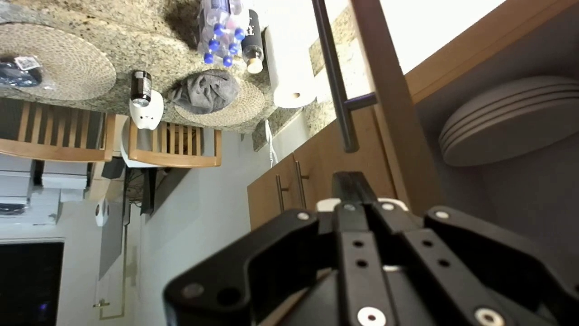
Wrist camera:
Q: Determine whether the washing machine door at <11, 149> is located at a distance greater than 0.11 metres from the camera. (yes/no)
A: can't see any washing machine door
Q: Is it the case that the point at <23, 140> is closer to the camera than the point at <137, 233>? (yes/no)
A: yes
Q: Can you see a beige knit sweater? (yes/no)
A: no
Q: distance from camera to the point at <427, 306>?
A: 0.083 metres
